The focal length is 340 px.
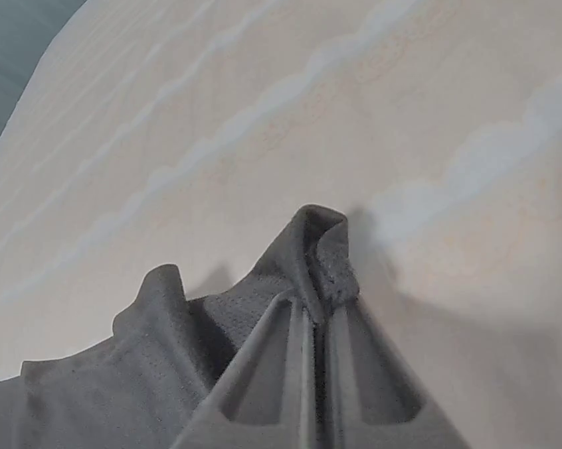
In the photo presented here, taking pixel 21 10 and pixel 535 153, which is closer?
pixel 535 153

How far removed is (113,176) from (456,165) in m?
0.206

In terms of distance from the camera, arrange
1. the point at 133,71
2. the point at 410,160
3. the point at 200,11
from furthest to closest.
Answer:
1. the point at 133,71
2. the point at 200,11
3. the point at 410,160

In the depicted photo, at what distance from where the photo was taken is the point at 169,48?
0.788ft

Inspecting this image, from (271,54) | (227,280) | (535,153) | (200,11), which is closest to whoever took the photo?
(535,153)

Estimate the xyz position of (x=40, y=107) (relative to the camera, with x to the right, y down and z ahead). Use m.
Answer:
(-0.450, -0.183, 0.540)

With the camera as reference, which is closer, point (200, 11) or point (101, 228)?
point (101, 228)

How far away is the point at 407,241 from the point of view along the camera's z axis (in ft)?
0.303

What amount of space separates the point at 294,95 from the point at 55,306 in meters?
0.204

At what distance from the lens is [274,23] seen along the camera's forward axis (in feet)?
0.536

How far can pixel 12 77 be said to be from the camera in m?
1.581

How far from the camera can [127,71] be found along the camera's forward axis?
0.936 ft

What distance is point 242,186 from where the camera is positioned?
0.453 ft

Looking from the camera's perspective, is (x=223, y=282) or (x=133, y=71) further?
(x=133, y=71)

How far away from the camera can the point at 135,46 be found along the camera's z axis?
11.89 inches

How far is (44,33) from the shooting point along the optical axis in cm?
135.9

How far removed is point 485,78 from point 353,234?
6.3 centimetres

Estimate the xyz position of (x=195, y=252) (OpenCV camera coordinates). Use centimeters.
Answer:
(-3.5, 1.2, 14.3)

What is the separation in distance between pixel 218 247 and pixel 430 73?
100 millimetres

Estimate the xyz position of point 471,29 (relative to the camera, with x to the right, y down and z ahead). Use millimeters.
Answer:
(66, -63, 93)

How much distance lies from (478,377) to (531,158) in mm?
55

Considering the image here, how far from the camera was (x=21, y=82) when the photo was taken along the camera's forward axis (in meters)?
1.624

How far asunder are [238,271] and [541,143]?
0.103m
